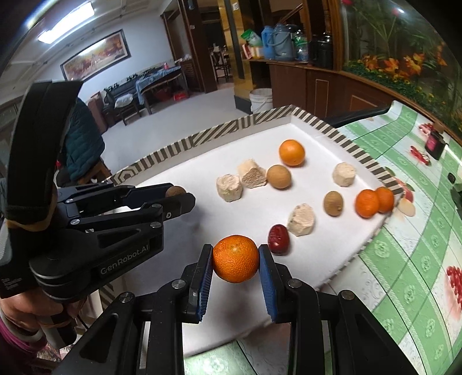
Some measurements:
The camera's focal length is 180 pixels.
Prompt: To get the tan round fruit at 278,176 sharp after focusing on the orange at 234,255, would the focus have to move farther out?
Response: yes

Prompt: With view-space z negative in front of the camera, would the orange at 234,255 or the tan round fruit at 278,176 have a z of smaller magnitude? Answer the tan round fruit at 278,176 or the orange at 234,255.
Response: the orange

